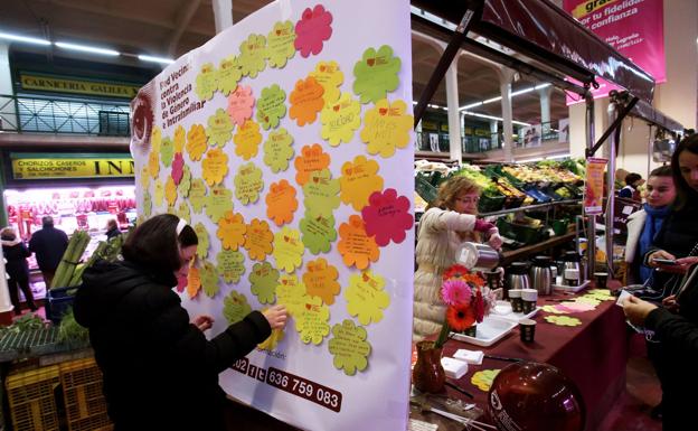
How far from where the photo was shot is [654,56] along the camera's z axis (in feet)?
16.6

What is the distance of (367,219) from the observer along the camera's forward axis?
3.13ft

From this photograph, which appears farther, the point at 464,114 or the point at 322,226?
the point at 464,114

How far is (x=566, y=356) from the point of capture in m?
1.96

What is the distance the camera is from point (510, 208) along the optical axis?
3.10m

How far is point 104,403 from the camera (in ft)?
7.66

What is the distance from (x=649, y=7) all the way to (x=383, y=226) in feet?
20.0

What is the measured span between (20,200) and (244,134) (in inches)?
429

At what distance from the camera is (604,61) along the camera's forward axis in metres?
2.13

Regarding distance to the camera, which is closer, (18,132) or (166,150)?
(166,150)

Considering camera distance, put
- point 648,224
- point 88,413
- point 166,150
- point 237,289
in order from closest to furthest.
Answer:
1. point 237,289
2. point 166,150
3. point 88,413
4. point 648,224

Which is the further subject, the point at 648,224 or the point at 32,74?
the point at 32,74

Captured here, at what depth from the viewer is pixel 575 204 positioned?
4.10 m

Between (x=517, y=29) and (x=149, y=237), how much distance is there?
1.47 meters

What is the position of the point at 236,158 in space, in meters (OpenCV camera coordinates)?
(-0.39, -0.20, 1.33)

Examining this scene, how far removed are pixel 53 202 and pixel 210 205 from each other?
1039cm

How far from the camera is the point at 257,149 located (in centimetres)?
125

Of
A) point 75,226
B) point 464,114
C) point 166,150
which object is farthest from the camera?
point 464,114

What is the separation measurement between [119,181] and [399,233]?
37.3 ft

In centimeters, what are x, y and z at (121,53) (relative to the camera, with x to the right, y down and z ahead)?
(-605, -431, 1023)

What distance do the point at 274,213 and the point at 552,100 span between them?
2383 centimetres

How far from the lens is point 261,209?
1247 mm

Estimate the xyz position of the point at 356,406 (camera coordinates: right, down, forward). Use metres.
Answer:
(0.02, 0.49, 0.98)
